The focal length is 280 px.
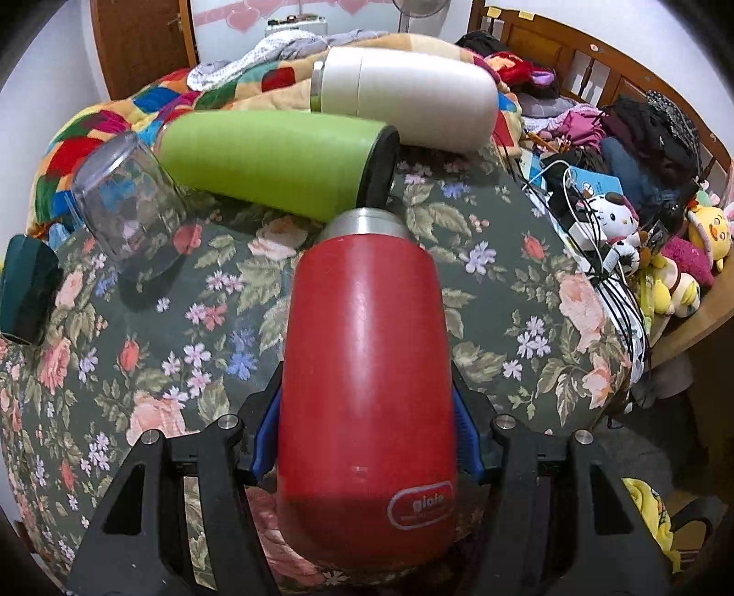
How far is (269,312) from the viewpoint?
0.142 m

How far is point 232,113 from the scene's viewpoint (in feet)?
0.464

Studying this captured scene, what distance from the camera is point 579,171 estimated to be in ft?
1.627

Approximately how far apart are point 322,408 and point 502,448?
53 mm

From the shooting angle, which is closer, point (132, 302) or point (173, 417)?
point (173, 417)

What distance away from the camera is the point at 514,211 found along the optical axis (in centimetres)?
19.0

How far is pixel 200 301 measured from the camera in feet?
0.468

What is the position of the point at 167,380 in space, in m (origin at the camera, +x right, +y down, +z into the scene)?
(-0.109, 0.046, 0.120)

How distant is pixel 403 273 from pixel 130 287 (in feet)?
0.601

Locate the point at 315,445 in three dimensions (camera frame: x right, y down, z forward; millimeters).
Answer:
(-14, 41, 68)

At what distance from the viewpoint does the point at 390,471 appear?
0.062 m

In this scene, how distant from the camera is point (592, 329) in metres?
0.146

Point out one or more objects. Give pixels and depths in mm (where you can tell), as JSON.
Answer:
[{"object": "red cup", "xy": [367, 376], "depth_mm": 75}, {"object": "white cup", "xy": [407, 99], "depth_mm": 160}, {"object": "clear glass", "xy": [129, 206]}, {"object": "floral bedspread", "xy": [137, 349], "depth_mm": 125}, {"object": "dark green cup", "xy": [28, 292]}]

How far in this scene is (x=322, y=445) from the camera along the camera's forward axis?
67mm

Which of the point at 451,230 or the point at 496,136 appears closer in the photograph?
the point at 451,230

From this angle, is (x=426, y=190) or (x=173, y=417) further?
(x=426, y=190)

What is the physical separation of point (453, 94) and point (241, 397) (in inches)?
8.97

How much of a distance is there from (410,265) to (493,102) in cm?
16.7
